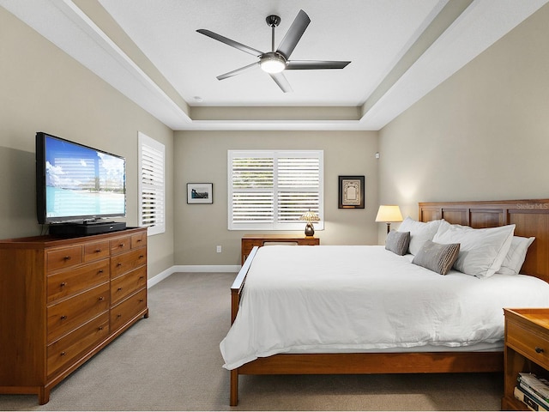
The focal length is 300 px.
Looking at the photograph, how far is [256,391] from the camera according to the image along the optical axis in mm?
2057

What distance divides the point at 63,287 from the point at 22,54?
72.0 inches

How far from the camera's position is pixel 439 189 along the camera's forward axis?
353 cm

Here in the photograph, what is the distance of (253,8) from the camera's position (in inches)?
106

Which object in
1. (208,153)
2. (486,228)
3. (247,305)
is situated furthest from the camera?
(208,153)

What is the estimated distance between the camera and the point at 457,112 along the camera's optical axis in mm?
3158

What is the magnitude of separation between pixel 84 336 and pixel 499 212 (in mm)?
3523

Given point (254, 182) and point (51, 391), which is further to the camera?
point (254, 182)

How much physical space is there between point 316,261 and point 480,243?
1.34 meters

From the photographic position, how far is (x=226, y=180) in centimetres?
570

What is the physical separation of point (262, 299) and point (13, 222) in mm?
1994

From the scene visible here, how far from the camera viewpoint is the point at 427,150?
3797 mm

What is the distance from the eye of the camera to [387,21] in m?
2.87

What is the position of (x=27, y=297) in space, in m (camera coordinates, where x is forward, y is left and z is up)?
(1.93, 1.60, -0.59)

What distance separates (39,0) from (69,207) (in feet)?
4.84

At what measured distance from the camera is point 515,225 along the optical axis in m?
2.30

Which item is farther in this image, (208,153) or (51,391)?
(208,153)

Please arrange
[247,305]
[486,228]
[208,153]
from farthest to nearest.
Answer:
[208,153] > [486,228] > [247,305]

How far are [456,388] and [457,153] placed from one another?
2.24 metres

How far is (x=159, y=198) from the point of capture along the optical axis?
16.4ft

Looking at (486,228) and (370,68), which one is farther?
(370,68)

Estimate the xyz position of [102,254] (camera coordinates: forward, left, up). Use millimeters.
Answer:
(2555, 1469, -414)

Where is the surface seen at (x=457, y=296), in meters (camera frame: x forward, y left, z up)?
(1.98, -1.21, -0.60)
